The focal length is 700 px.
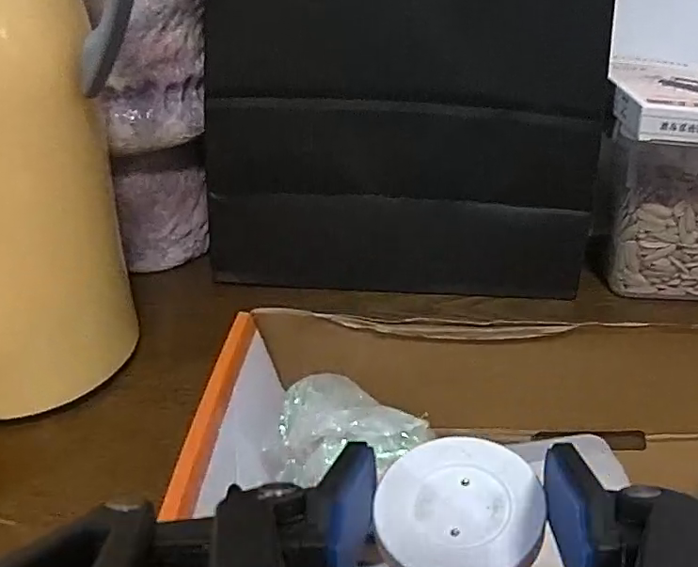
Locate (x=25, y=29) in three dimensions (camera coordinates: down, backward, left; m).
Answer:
(-0.118, -0.291, 0.157)

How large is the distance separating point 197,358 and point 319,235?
0.12m

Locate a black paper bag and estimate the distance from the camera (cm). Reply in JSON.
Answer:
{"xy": [413, 40], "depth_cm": 40.7}

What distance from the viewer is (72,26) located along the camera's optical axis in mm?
312

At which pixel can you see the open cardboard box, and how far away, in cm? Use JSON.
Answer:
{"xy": [571, 372], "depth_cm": 31.0}

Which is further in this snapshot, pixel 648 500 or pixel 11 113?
pixel 11 113

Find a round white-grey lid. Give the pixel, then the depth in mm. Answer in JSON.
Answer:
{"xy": [460, 522], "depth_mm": 129}

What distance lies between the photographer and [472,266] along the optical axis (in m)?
0.46

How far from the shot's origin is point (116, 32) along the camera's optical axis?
1.008 ft

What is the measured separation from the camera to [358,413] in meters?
0.27

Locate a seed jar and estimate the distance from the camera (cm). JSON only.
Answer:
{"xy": [684, 217], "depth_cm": 42.1}

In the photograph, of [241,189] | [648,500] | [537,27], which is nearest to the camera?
[648,500]

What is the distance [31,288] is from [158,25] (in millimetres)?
189

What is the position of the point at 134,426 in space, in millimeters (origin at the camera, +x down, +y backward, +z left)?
(74, -351, 114)

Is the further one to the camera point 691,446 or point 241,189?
point 241,189

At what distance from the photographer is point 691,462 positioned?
30.7 cm

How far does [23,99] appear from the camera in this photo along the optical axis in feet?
0.98

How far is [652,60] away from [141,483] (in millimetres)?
450

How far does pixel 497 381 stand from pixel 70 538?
25.1 centimetres

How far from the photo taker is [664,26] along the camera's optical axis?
0.48 metres

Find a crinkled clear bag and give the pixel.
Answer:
[336, 422]

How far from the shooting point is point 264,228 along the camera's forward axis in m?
0.47
